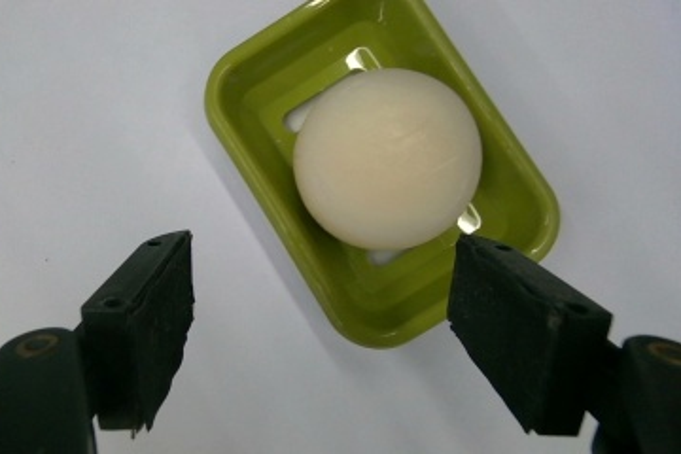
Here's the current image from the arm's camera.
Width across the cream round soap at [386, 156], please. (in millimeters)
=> 64 millimeters
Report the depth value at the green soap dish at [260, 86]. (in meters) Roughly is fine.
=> 0.17 meters
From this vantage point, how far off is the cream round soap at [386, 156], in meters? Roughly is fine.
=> 0.14 meters
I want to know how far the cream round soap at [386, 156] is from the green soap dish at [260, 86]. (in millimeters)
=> 67 millimeters
